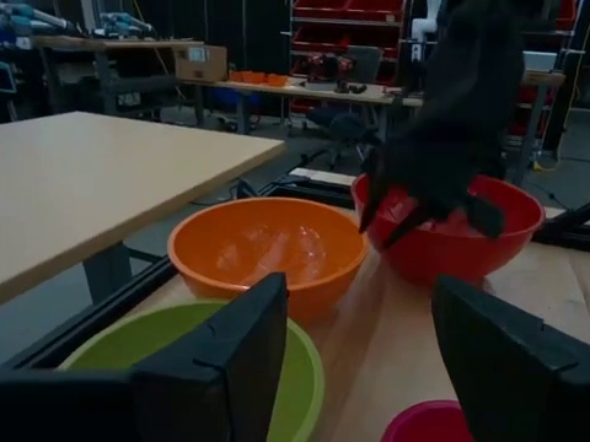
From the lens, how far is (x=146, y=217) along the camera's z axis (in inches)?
26.47

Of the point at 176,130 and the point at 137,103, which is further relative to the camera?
the point at 137,103

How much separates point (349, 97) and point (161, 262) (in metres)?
2.572

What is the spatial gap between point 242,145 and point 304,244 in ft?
1.874

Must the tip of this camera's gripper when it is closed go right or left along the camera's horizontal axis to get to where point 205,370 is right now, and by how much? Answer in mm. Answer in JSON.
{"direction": "left", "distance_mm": 33}

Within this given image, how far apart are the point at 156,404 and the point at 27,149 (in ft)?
3.665

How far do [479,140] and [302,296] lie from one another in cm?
21.3

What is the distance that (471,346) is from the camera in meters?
0.081

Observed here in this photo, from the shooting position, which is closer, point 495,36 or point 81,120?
point 495,36

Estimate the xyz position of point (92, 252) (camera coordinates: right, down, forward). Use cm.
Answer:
(-28.4, 4.5, 58.9)

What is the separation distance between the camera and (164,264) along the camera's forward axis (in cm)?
56.3

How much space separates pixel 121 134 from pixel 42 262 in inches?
26.43

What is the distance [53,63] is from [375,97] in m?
2.849

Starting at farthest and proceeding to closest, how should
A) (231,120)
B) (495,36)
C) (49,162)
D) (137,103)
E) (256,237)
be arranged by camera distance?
1. (231,120)
2. (137,103)
3. (49,162)
4. (256,237)
5. (495,36)

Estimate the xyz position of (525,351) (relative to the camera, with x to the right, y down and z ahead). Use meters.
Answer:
(0.038, 0.022, 0.062)

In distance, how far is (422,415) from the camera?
300mm

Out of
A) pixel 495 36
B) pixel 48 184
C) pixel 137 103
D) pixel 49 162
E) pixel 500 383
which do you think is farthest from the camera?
pixel 137 103

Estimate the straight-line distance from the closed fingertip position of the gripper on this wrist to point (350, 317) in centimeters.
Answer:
38.6

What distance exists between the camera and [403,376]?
391 millimetres

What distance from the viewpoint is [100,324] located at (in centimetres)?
46.4

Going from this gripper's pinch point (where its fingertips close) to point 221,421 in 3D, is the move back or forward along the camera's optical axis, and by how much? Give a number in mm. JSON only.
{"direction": "back", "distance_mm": 50}

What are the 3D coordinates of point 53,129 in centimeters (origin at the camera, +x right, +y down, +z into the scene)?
(-65.4, -24.9, 114.4)

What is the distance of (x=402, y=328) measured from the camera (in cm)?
45.7

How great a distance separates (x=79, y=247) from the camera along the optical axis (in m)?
0.569

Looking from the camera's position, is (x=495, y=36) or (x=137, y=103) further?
(x=137, y=103)

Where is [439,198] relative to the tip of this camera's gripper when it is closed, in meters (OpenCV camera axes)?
(0.103, -0.040, 0.222)

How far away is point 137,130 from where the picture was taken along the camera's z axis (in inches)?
45.84
